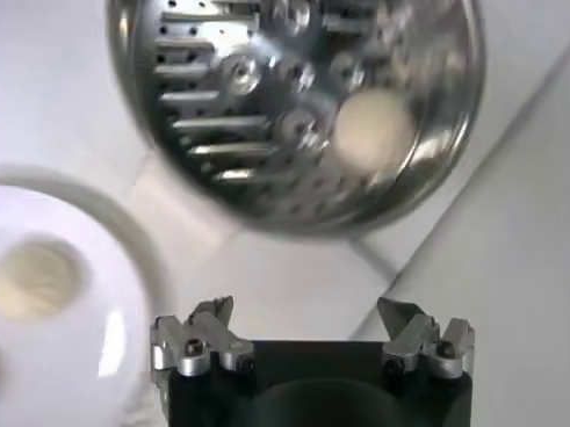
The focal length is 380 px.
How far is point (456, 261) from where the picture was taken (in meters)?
0.55

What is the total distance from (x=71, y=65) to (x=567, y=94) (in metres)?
0.71

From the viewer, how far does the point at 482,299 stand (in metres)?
0.56

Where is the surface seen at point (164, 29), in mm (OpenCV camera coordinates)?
(-101, -154, 317)

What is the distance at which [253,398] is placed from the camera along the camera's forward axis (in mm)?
131

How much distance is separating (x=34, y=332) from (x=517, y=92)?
757mm

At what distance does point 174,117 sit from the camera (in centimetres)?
32.3

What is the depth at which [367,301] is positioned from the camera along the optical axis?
21.02 inches

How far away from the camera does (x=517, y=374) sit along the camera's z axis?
580 mm

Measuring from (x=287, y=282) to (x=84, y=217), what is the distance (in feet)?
0.83

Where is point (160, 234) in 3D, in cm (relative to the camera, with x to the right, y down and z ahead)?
(-14.9, 2.6, 45.8)

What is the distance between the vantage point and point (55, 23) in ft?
1.40

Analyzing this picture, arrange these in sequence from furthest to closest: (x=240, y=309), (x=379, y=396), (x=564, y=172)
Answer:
(x=564, y=172), (x=240, y=309), (x=379, y=396)

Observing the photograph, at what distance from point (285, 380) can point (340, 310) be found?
394 millimetres

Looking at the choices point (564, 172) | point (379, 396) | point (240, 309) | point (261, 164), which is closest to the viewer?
point (379, 396)

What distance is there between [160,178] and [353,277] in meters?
0.29

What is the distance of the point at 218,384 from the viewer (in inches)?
5.44

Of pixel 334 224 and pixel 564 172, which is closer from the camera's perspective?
pixel 334 224

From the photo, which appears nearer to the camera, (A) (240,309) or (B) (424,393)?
(B) (424,393)

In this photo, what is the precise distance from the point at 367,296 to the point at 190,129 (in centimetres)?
34.2

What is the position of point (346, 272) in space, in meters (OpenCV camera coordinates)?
(0.085, 0.081, 0.524)

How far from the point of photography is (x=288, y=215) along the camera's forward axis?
0.35 metres
